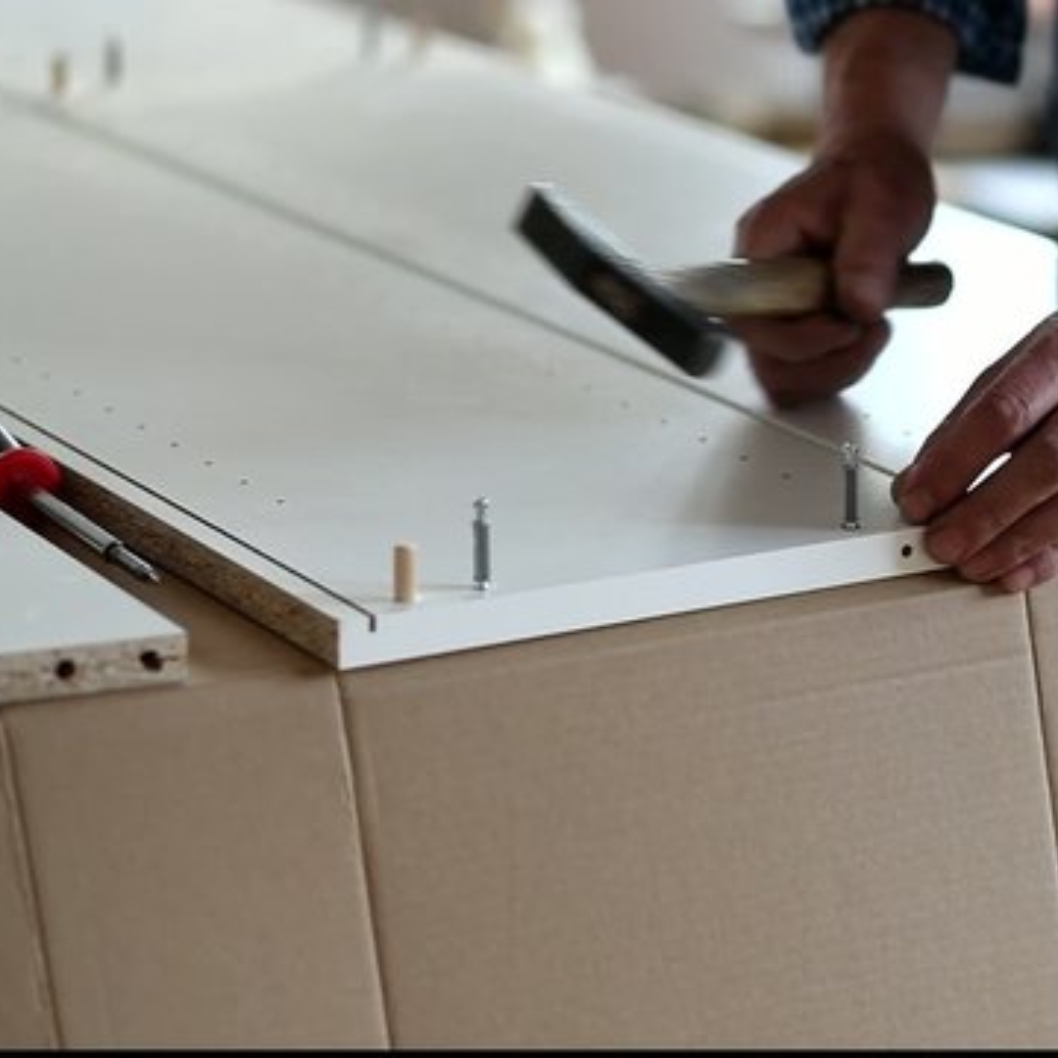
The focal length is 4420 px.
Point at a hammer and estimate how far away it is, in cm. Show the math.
Location: (692, 289)
Opposite edges: (521, 236), (944, 301)
Apparent span = √((944 − 521)² + (301 − 236)²) = 428 px
True span ≈ 21.7 cm
Distance from the camera = focal length × true span / apparent span = 4420 × 21.7 / 428 = 224.1 cm
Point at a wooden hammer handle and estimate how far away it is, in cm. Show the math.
Location: (792, 286)
Opposite edges: (668, 286), (953, 283)
Apparent span = √((953 − 668)² + (286 − 283)²) = 285 px
True span ≈ 15.1 cm
Distance from the camera = focal length × true span / apparent span = 4420 × 15.1 / 285 = 234.2 cm
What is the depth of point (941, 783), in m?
2.02
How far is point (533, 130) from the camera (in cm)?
284.4
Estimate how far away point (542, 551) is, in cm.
201.2
